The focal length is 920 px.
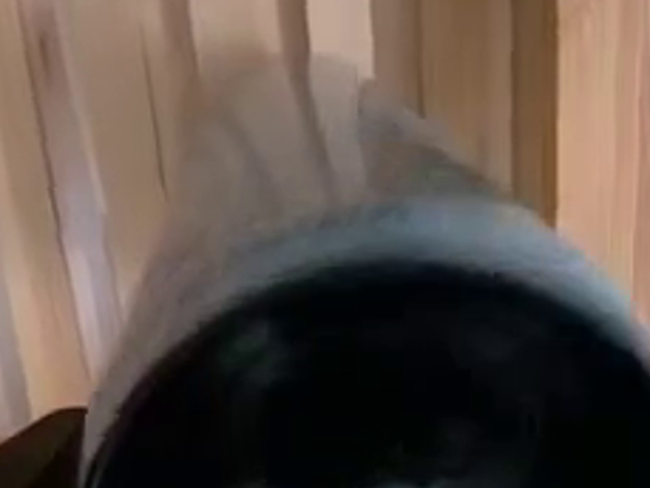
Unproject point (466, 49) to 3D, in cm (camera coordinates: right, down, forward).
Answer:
(3.5, -4.8, 23.0)

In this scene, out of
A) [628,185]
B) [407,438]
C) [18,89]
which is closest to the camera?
[407,438]

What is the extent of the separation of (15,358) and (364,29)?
0.121 m

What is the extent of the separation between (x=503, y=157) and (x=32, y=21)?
0.121m

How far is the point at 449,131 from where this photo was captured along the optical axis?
23.5 cm

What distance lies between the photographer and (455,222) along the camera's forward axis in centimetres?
8.3

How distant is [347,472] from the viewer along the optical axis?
0.262 feet

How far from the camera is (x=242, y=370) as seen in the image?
0.257ft

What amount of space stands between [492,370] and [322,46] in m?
0.156

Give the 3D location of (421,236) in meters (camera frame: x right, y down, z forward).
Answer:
(0.008, -0.001, 0.080)

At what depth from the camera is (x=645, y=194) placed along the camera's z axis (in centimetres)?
25.0

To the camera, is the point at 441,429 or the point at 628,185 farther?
the point at 628,185

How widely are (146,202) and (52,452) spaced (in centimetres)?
14.3

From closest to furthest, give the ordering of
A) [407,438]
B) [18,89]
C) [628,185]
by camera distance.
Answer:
[407,438], [18,89], [628,185]

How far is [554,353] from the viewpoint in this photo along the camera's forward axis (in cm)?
8.0

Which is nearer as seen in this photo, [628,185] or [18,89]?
[18,89]

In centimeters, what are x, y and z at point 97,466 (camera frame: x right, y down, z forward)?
(-2.0, 1.9, 7.8)

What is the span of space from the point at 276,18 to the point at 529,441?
0.158 meters

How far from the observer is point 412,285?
0.077m

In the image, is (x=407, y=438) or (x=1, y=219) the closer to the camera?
(x=407, y=438)

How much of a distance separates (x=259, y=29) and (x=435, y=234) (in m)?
0.150

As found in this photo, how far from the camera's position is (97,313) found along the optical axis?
0.233 meters

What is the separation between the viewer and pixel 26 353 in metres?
0.233
